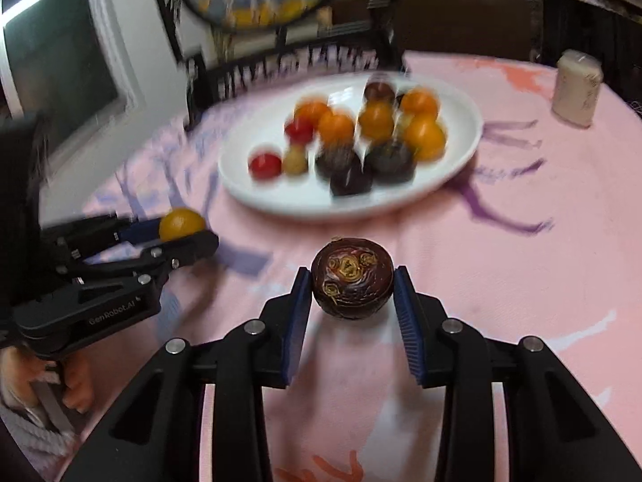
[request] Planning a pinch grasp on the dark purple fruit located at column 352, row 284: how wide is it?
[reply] 0.035 metres
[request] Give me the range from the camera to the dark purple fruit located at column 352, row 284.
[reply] 0.113 metres
